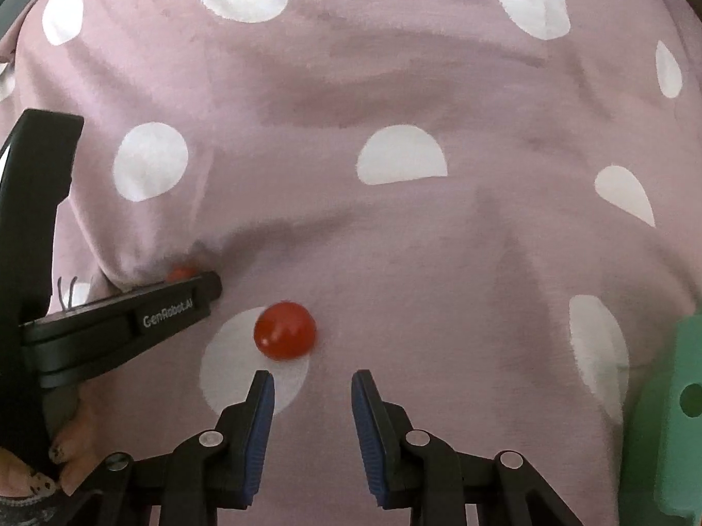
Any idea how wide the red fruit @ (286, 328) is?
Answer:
1.3 in
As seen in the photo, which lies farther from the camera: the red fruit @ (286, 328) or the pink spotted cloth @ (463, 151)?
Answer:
the pink spotted cloth
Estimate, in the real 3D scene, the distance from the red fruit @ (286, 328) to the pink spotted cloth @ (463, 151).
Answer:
7.0 in
